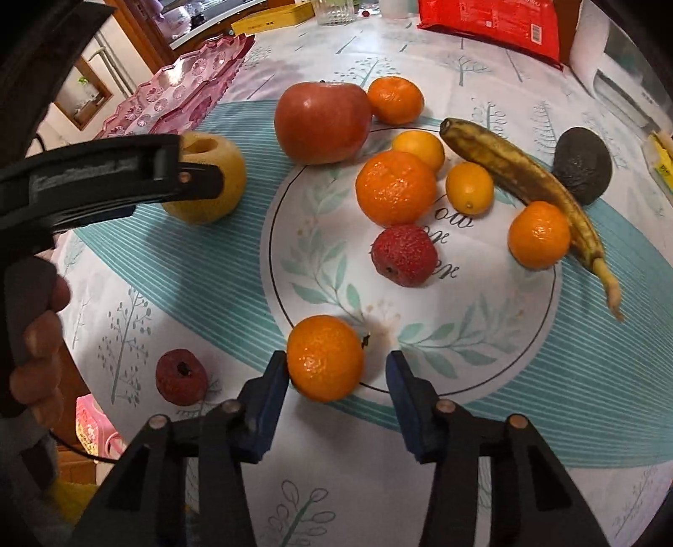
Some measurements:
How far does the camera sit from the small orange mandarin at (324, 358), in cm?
9.9 centimetres.

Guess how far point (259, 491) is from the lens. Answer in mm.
114 millimetres.

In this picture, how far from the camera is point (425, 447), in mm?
62 millimetres.

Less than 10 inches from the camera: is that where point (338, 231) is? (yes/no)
Yes.

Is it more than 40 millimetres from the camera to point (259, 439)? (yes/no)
Yes.

